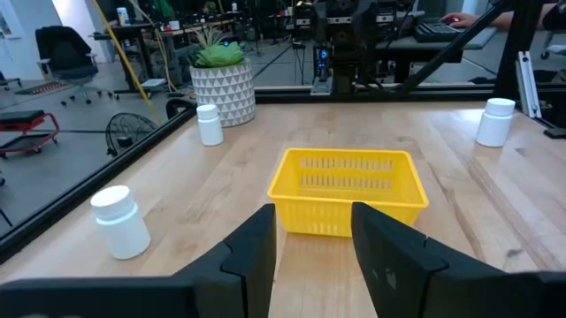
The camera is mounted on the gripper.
Which way should the camera pan to push the bottle seen at (121,220) further from the centre of the view, left or right?
right
If a hook dragged the bottle seen at (121,220) horizontally until it lined up with the picture's centre, would it move right or left?
right
